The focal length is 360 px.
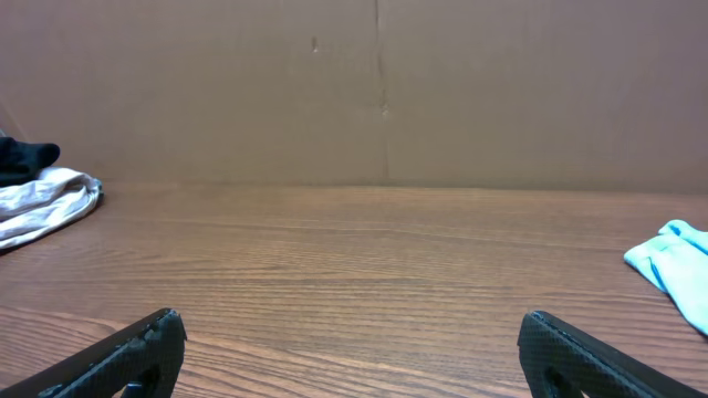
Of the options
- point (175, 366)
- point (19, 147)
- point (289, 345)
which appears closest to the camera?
point (175, 366)

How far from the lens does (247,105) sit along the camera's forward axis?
0.634m

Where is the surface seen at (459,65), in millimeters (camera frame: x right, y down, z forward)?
(163, -197, 534)

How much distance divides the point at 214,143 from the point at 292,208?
225 millimetres

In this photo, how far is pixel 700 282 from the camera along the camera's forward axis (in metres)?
0.336

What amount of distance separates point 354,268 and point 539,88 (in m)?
0.378

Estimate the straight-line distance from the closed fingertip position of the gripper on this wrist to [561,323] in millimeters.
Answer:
51

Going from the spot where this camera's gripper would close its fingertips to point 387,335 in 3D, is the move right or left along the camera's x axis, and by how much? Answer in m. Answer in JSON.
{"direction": "right", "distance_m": 0.035}

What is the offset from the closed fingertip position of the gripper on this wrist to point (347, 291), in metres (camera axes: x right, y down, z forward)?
(-0.003, 0.068, 0.300)

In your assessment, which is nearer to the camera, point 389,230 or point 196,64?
point 389,230

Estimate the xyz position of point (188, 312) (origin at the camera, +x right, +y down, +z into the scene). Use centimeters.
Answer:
(-17.5, 12.4, 38.6)

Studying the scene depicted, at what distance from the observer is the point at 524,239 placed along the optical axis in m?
0.458

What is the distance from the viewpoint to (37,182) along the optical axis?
0.589 metres

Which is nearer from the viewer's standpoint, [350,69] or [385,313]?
[385,313]

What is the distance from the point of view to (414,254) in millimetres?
448

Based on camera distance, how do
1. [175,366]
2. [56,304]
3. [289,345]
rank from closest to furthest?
1. [175,366]
2. [289,345]
3. [56,304]

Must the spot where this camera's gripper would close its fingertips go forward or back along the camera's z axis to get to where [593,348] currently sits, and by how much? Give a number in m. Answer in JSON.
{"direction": "back", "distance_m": 0.026}

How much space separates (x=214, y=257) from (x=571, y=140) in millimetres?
554

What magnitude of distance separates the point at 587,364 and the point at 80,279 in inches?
22.04

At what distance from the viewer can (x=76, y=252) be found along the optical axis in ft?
1.712

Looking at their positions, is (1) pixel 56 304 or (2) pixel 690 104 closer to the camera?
(1) pixel 56 304

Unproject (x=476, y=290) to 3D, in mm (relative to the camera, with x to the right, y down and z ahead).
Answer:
(133, 98, 379)

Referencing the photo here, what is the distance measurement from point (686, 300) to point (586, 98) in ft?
1.008

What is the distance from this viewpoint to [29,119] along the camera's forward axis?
2.499 feet

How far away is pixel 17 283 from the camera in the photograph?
463 mm

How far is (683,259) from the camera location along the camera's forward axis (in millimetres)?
361

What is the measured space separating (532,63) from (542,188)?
20.1 centimetres
